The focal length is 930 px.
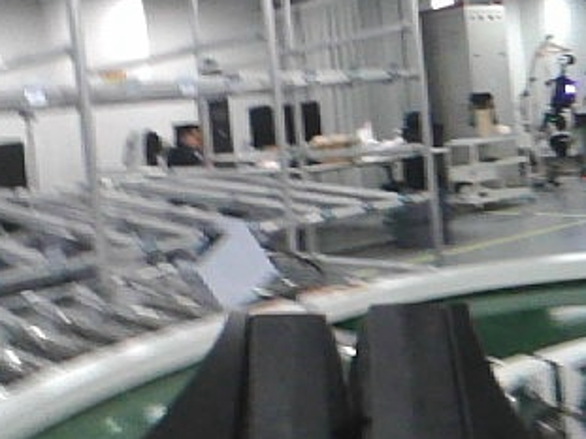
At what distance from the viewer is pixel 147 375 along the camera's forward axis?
1.342 metres

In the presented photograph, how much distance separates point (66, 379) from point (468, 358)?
1214mm

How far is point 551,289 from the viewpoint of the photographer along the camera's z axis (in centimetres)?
160.4

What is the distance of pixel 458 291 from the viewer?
1625 mm

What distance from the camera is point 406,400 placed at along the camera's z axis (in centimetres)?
9.6

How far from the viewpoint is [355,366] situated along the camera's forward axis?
0.339ft

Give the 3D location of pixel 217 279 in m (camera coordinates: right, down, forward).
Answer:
(-0.149, 0.120, 1.913)

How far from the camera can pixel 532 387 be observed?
1.043 meters

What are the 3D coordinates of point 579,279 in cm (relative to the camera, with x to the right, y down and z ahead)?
(50.6, 10.7, 163.8)

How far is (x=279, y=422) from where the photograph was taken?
0.314ft

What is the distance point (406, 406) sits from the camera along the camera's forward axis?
9.5 centimetres

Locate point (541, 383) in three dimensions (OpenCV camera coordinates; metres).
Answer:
(0.279, 0.183, 1.051)

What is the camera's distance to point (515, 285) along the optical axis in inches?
64.19
